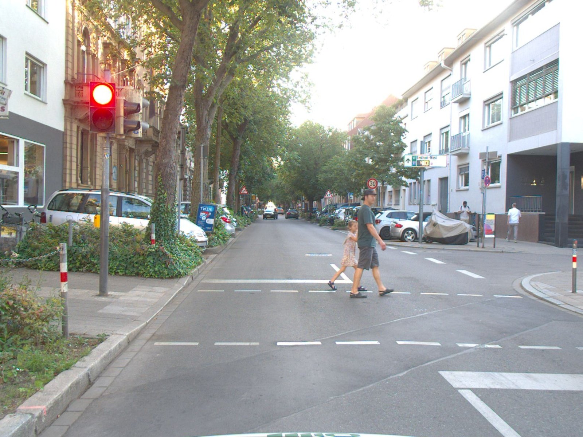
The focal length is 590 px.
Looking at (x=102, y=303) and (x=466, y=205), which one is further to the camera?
(x=466, y=205)

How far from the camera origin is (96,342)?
6216 mm

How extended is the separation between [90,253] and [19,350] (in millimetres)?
6546

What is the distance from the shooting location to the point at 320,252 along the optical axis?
18746mm

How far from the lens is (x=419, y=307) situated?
909 cm

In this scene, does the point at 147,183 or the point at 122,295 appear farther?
the point at 147,183

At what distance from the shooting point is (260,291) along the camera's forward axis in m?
10.5

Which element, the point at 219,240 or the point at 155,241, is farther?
the point at 219,240

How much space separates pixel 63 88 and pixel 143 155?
45.1 feet

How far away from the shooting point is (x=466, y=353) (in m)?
6.29

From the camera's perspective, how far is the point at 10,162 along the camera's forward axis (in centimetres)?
1921

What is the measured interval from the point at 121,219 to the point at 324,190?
52.2 meters

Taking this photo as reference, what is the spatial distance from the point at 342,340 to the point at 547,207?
83.9ft

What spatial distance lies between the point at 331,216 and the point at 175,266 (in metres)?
38.3

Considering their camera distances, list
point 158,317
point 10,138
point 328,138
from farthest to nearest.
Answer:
point 328,138 > point 10,138 > point 158,317

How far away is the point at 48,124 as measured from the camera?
70.7ft

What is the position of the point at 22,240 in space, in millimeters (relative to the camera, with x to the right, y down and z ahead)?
(-5398, 426, 11746)

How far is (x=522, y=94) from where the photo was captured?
92.3ft

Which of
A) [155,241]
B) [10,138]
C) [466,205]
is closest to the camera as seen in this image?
[155,241]

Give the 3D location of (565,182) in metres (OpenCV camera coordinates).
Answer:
(11.01, -1.36, 23.80)

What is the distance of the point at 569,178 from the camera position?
2383 centimetres

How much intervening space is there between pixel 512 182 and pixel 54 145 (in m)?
21.1

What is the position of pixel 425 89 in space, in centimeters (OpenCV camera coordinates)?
(1018, -942, 4493)
